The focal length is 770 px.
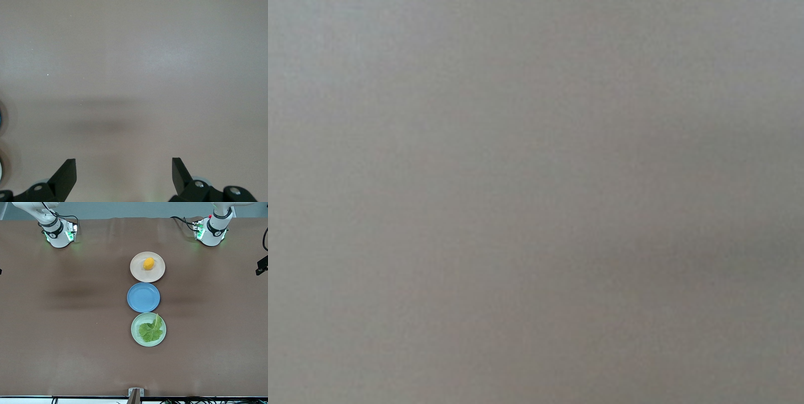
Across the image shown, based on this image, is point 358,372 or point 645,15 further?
point 358,372

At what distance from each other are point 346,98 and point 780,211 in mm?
357

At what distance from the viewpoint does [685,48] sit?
1.969ft

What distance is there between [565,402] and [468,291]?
0.127 metres

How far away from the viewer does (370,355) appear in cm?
63.6

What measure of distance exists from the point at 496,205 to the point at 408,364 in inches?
6.02

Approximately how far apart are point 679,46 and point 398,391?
1.180ft

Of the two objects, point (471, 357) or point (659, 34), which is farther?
point (471, 357)

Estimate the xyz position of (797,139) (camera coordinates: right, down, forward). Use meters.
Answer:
(0.208, -0.050, 0.617)

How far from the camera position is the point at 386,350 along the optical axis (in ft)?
2.084

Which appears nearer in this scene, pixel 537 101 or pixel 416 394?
pixel 537 101

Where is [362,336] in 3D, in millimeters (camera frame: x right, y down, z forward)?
(-142, 110, 632)

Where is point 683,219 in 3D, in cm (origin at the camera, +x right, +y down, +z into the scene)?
(11.8, 1.4, 62.5)

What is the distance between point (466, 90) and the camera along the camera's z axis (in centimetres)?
59.9

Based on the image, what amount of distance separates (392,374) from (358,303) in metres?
0.067

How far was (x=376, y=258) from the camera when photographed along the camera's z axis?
62.1 centimetres

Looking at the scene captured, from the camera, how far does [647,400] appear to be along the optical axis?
0.653 meters

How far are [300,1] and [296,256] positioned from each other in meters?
0.199

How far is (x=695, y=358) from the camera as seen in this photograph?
0.648 meters

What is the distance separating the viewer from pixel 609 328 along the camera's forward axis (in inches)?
25.16

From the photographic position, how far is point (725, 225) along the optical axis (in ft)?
2.058
